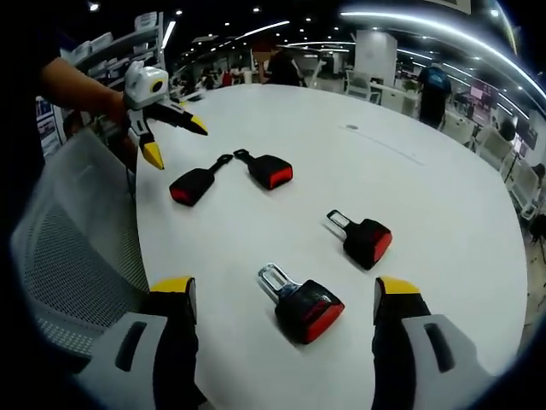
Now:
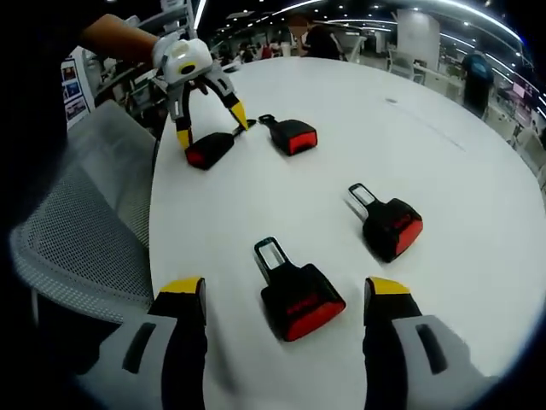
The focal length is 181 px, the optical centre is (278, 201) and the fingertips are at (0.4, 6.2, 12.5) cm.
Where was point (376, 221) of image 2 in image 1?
[355, 238]
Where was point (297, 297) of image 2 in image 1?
[308, 305]
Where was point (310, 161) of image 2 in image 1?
[289, 193]
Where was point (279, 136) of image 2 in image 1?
[257, 171]
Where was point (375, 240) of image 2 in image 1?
[356, 253]
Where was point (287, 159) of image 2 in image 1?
[268, 193]
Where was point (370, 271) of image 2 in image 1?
[356, 278]
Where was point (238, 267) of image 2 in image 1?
[245, 293]
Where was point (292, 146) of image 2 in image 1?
[271, 181]
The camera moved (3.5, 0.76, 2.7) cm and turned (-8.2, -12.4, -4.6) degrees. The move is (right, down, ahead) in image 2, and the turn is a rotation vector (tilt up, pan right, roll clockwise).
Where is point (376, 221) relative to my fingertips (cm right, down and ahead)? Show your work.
In image 1: (355, 238)
Lens distortion: too large to triangulate
Depth by eye ≈ 14.2 cm
Right of the camera ≈ 8.7 cm
Down from the camera ≈ 1.8 cm
From the fingertips = (right, down, depth) - fingertips = (8.7, 1.8, 14.2) - (0.4, 6.2, 12.5) = (8.3, -4.4, 1.7) cm
Between the fingers? no
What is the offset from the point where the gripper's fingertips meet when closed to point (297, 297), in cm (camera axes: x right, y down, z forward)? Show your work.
In image 1: (308, 305)
Lens distortion: large, but it has little effect on this depth
Without the rotation = (308, 305) rotated by (8.2, 12.4, 4.6) degrees = (339, 281)
Disparity in x = 339 - 297 = 42 px
Pixels from centre = 339 - 278 = 61 px
Depth = (focal length * move right - pixels from centre * move ahead) / disparity = (181 * 3.5 - 61 * 2.7) / 42 = (633.5 - 164.7) / 42 = 468.8 / 42 = 11.2 cm
Right of the camera ≈ 1.4 cm
Down from the camera ≈ 6.7 cm
From the fingertips = (right, down, depth) - fingertips = (1.4, 6.7, 11.2) - (0.4, 6.2, 12.5) = (1.0, 0.5, -1.3) cm
Between the fingers? yes
